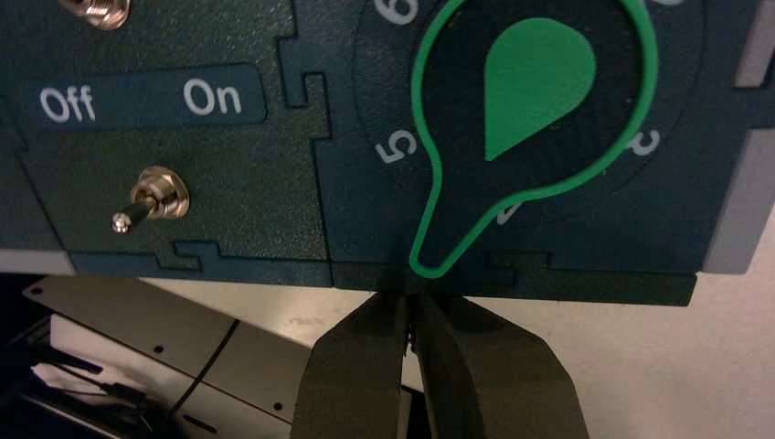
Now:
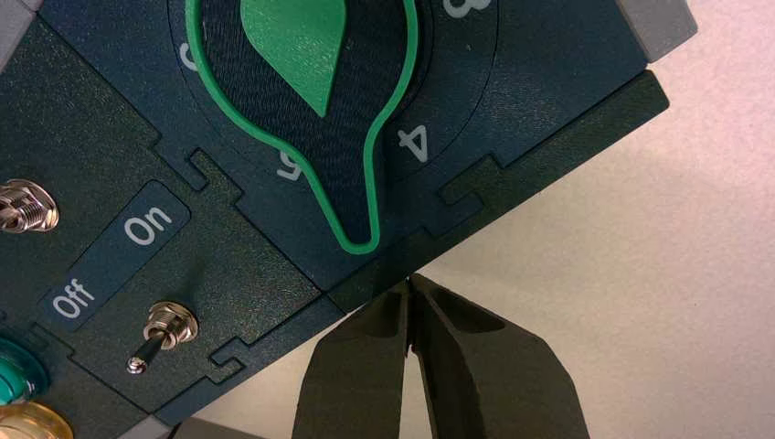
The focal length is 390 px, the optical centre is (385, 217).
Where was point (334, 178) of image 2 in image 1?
moved
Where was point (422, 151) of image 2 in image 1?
moved
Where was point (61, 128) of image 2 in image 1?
out of view
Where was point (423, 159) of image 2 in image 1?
moved
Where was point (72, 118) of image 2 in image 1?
out of view
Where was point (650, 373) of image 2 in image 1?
out of view
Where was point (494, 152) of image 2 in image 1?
moved
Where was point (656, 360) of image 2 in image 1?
out of view
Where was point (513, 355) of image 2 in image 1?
on the gripper
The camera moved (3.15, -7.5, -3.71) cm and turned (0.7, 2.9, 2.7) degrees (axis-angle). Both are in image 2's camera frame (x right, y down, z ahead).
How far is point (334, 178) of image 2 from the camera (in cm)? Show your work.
Match in image 1: it moved, so can't triangulate
Depth: about 10.1 cm
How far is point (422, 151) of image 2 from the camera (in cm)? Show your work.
Match in image 1: it moved, so can't triangulate
Depth: about 10.2 cm
